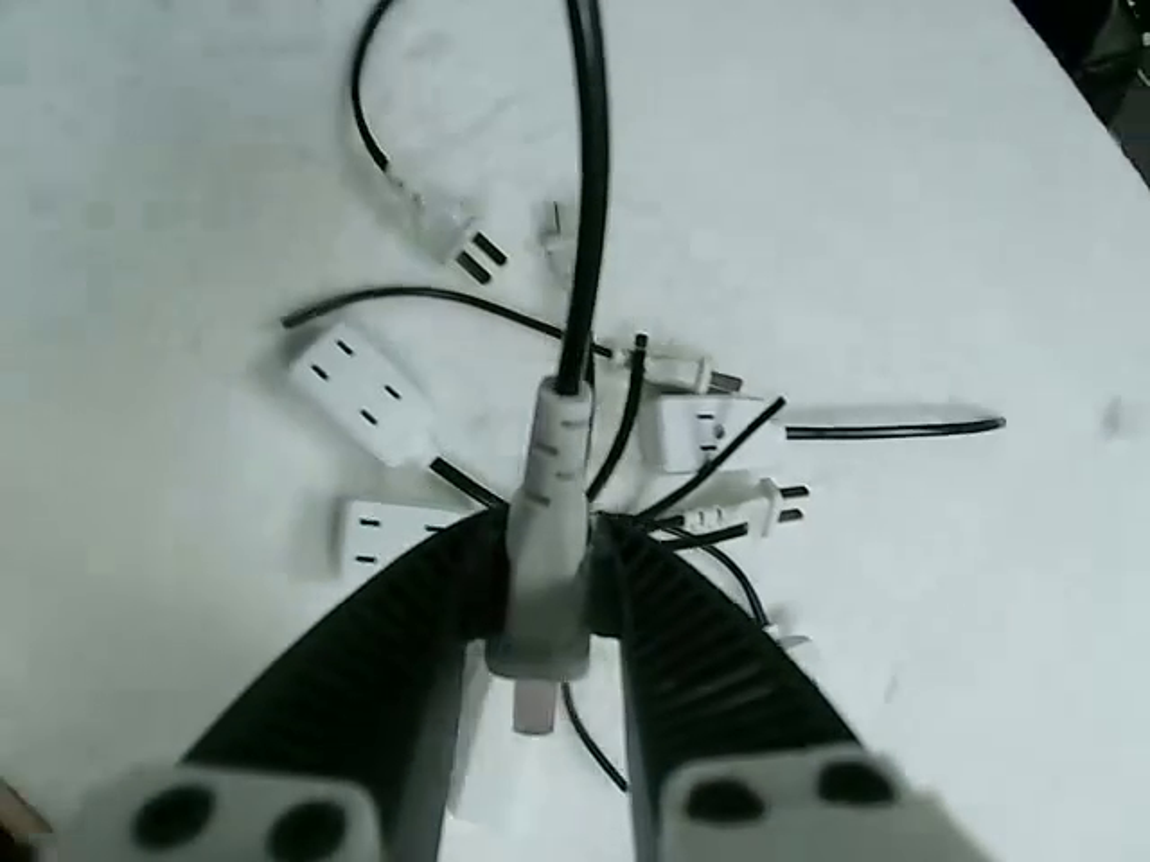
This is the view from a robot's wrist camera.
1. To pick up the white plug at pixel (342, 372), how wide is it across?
2.8cm
